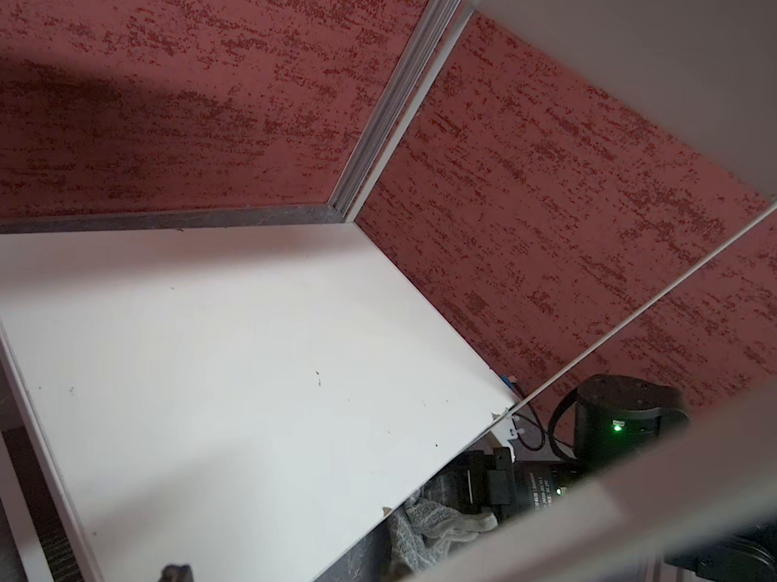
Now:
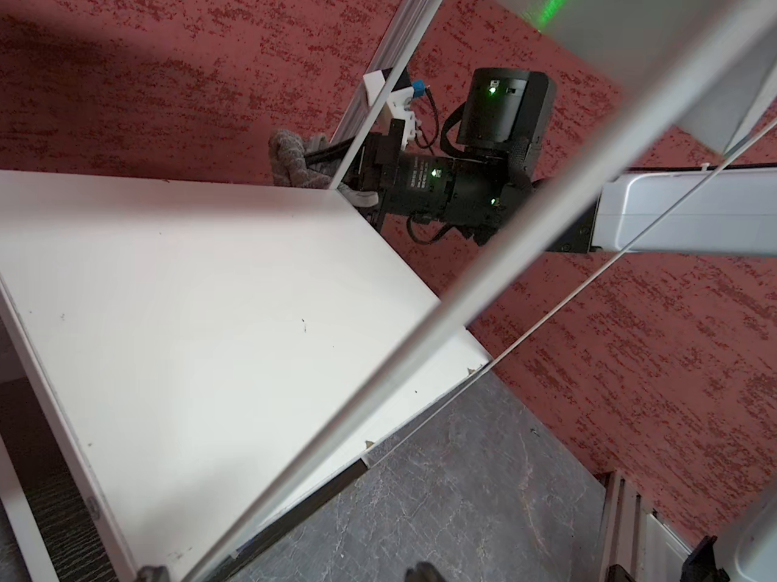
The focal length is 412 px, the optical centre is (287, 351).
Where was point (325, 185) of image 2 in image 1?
[342, 216]
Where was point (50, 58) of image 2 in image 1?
[67, 97]
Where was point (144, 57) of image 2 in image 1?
[159, 90]
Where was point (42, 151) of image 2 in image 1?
[60, 185]
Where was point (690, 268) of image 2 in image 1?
[735, 290]
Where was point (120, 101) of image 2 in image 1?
[135, 133]
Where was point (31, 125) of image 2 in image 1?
[49, 161]
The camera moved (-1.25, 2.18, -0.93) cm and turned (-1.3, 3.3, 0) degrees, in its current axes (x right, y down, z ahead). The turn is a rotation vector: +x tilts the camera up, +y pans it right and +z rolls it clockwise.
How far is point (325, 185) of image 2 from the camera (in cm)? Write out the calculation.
Same point in image 1: (342, 216)
Lens distortion: small, but non-square pixels can throw off triangulation
Estimated depth ~ 41.6 cm
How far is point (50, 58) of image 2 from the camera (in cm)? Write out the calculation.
Same point in image 1: (67, 97)
Lens distortion: small, but non-square pixels can throw off triangulation
Estimated depth ~ 41.4 cm
